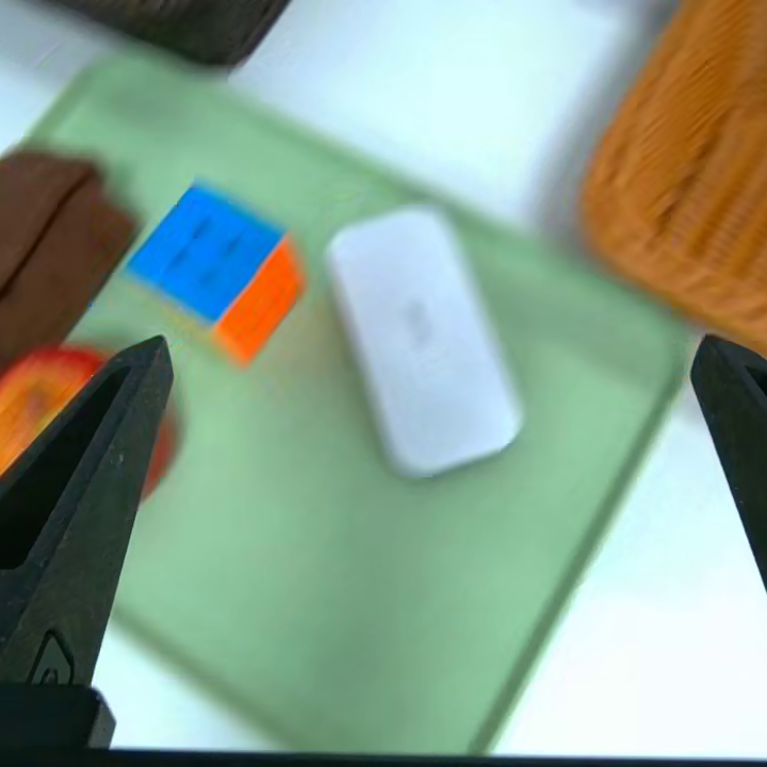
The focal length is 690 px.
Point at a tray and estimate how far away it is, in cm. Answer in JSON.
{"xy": [347, 589], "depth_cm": 31.9}
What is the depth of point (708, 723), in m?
0.292
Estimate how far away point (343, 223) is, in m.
0.372
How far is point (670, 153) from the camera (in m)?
0.329
